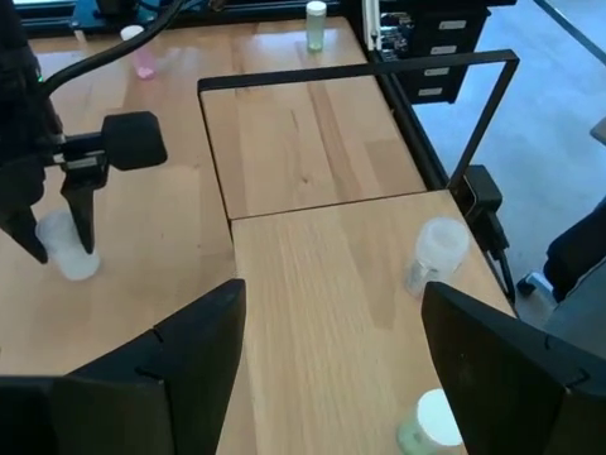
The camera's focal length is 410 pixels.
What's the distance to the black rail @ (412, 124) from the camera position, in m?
Close to 0.497m.

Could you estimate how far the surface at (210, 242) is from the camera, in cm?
I'd say 39.2cm.

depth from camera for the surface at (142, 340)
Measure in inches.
Roughly 2.8in from the viewpoint.

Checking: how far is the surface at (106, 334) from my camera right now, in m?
It's 0.334m away.

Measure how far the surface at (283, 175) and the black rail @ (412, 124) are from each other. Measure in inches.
About 6.9in.

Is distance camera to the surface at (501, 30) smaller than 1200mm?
No.

